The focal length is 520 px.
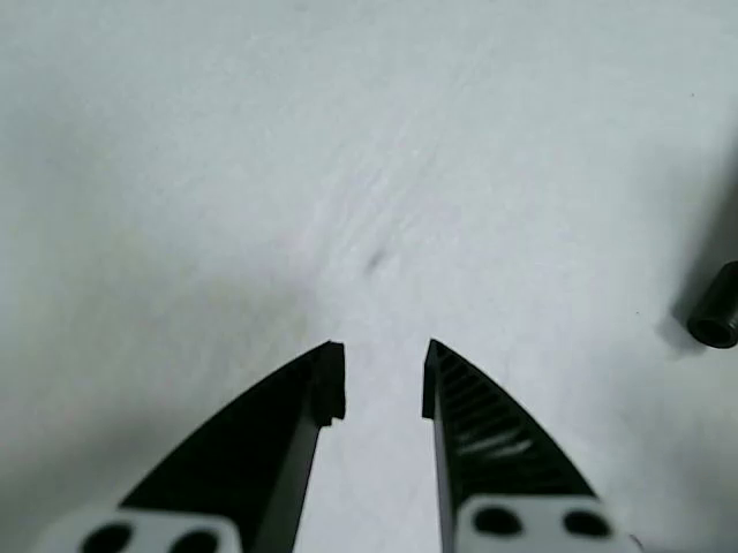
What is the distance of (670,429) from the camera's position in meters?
0.19

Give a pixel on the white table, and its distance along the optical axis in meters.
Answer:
(347,151), 0.219 meters

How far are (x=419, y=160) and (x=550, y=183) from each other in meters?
0.06

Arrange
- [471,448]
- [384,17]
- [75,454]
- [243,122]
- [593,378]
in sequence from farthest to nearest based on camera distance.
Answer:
[384,17] → [243,122] → [593,378] → [75,454] → [471,448]

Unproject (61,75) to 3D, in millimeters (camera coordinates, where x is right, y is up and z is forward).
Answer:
(-125, 81, 211)

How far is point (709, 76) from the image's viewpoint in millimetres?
276

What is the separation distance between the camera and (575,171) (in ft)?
0.77

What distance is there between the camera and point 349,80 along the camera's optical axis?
0.769 ft

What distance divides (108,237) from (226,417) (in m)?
0.11

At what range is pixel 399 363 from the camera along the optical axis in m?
0.18

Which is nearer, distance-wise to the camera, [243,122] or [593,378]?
[593,378]

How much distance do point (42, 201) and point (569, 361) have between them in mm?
202

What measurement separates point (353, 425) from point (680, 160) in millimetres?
199

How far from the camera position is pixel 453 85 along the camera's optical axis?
0.24 meters

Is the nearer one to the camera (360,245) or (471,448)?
(471,448)

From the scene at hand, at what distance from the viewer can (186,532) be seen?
7.0 centimetres

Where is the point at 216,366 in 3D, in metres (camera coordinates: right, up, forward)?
(-0.051, -0.030, 0.174)

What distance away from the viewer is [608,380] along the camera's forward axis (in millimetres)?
195
